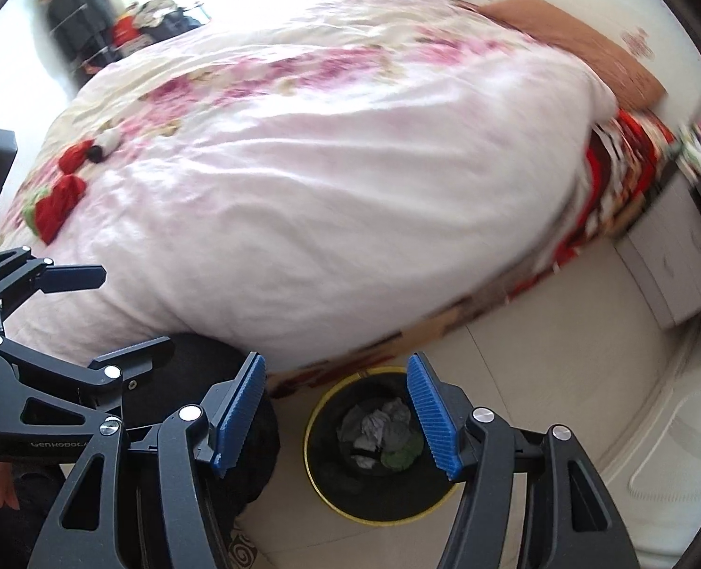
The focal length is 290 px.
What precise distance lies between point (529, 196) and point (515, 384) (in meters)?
0.560

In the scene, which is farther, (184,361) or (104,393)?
(184,361)

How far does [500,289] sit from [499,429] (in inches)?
21.33

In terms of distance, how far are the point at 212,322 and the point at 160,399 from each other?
0.083m

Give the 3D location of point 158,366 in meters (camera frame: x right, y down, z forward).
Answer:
(-0.101, 0.043, 0.125)

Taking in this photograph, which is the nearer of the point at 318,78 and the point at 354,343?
the point at 354,343

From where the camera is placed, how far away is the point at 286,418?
2.004 ft

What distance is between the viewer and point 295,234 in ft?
0.759

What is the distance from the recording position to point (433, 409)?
0.276 ft

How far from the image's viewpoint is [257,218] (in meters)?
0.230

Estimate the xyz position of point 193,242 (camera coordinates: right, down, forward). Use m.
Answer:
(-0.136, -0.037, 0.225)

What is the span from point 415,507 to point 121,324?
0.459 m

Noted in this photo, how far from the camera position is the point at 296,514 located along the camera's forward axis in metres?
0.506

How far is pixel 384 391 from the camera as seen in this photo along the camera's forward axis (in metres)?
0.578

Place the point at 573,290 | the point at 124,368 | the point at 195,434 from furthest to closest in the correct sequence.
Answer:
the point at 573,290
the point at 124,368
the point at 195,434

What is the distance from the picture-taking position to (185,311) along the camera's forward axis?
224 millimetres

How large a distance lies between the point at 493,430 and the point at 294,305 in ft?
0.643

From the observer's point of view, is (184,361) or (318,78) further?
(318,78)

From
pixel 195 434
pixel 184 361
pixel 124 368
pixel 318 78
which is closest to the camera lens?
pixel 195 434

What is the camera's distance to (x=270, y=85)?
337 mm

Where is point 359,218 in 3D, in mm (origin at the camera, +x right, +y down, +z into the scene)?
(7, -53, 232)

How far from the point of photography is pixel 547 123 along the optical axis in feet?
0.733

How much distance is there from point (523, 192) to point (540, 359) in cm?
59.5
